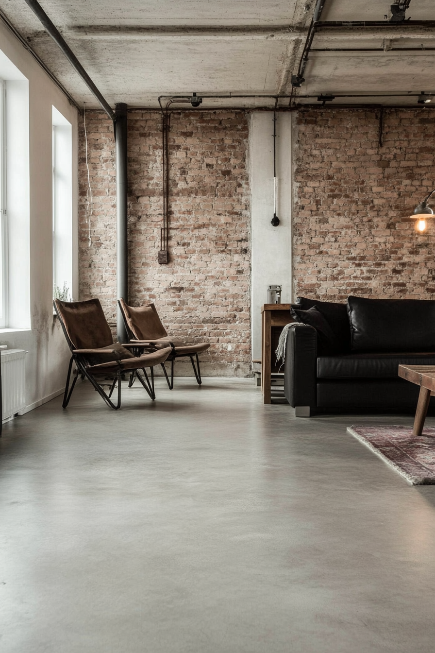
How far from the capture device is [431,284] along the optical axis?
745cm

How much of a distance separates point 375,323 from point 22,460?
344 centimetres

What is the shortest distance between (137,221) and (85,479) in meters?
5.03

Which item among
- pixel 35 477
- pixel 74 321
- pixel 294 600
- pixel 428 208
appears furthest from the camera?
pixel 428 208

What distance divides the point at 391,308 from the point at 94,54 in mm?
3886

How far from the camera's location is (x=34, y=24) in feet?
16.5

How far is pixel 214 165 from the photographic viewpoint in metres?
7.48

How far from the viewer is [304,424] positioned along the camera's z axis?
4.51 m

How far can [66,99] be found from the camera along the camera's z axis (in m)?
6.93

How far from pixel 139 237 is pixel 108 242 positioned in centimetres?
40

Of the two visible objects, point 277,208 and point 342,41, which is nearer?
point 342,41

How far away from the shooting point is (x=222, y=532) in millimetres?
2201

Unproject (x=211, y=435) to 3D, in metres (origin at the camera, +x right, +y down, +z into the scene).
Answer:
(-0.04, 0.76, 4.06)

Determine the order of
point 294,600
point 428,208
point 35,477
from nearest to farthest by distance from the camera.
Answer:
point 294,600
point 35,477
point 428,208

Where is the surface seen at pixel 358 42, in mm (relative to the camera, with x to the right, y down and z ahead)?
(1361, -2743, 5566)

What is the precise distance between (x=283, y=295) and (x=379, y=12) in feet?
11.2

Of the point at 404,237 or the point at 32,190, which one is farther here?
the point at 404,237

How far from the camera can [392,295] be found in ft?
24.5

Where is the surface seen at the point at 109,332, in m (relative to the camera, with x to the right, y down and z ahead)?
(-1.12, 0.06, 6.00)

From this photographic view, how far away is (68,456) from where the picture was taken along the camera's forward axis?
135 inches

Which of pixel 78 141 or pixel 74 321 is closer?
pixel 74 321

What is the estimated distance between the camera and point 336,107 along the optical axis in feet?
24.1

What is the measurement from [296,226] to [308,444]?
167 inches
